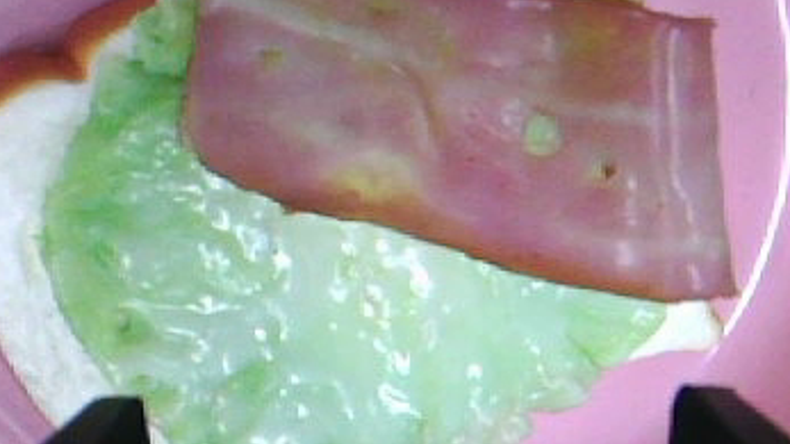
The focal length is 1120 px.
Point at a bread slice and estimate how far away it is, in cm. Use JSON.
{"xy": [26, 228], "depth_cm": 19.6}
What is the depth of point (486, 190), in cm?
17.7
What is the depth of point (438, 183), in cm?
17.7
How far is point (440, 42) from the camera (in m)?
0.172
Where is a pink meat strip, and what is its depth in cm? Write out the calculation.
Pixel: (456, 114)
Edges: (191, 54), (721, 168)
Span in the image = √((721 − 191)² + (168 − 54)²) = 542 px
Actual span ≈ 8.6 cm
Depth = focal length × actual span ÷ span in the image = 1120 × 8.6 ÷ 542 = 17.8 cm
